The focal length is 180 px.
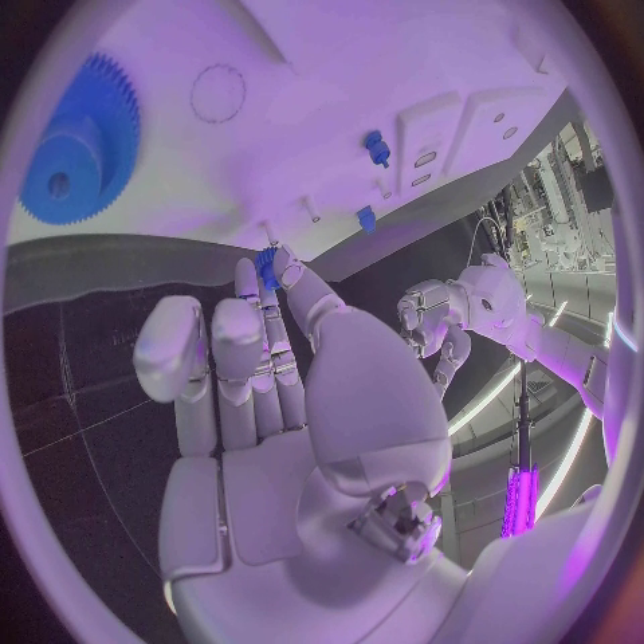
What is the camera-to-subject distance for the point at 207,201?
97 millimetres

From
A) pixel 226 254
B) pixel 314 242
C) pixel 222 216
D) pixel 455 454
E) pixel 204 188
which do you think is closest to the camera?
pixel 204 188

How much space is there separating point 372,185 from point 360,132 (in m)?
0.077

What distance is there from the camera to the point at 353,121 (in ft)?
0.277

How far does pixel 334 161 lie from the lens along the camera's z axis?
11.5 centimetres

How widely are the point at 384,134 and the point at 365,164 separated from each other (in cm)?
2.9

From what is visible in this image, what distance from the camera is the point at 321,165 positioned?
0.379 ft

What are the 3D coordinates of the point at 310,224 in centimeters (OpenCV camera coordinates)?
(-0.6, -9.0, 19.7)

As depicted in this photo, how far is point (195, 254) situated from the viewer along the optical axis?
140mm

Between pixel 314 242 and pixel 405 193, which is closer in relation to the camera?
pixel 405 193

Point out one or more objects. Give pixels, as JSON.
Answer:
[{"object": "large blue gear", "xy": [81, 138]}]

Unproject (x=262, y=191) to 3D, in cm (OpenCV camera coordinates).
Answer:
(-3.9, -7.6, 11.5)

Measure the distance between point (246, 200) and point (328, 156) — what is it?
65 millimetres

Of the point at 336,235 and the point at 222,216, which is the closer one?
the point at 222,216

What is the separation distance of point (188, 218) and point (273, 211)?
7.1cm

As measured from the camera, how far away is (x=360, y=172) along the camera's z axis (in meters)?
0.138

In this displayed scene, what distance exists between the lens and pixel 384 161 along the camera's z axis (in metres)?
0.103

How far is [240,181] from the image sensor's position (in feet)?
0.319
